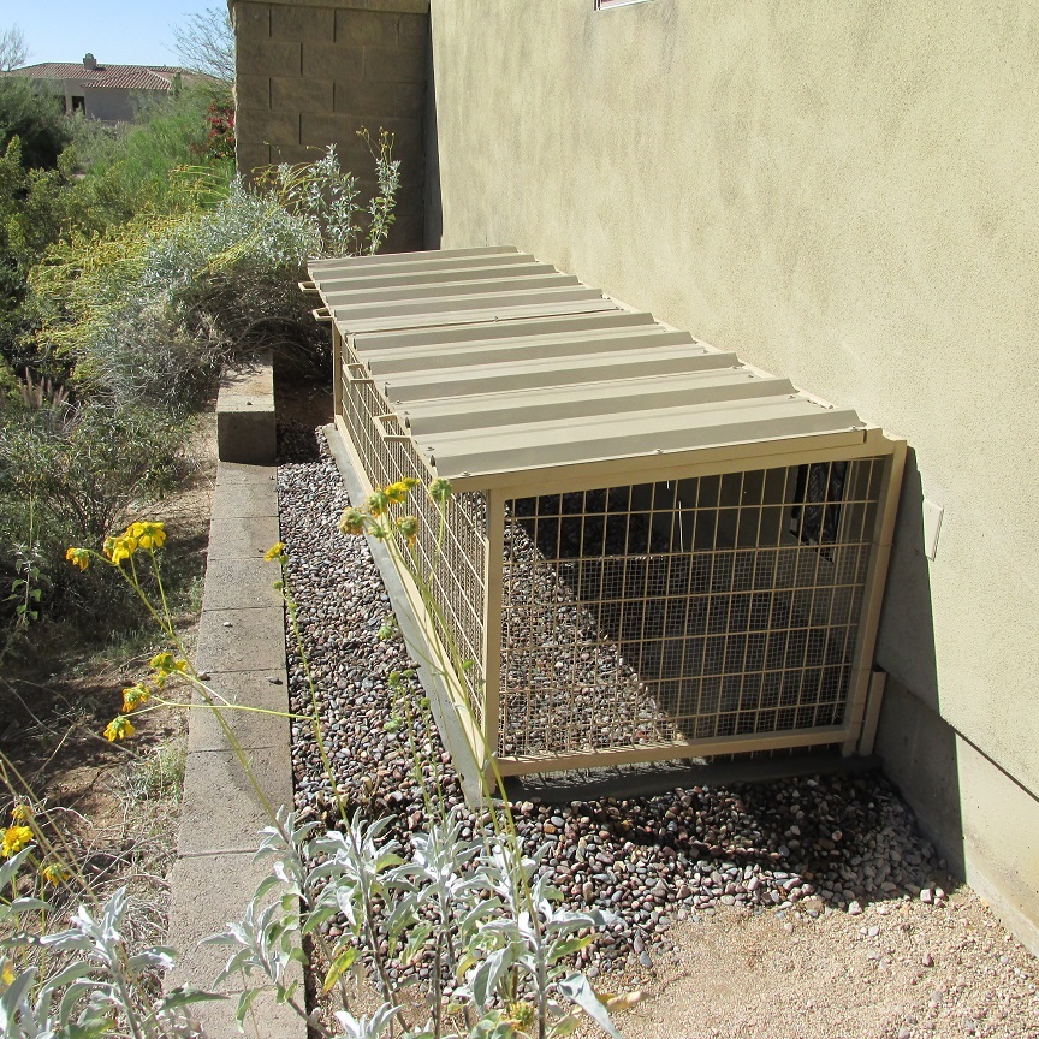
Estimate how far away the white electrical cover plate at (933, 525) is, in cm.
351.0
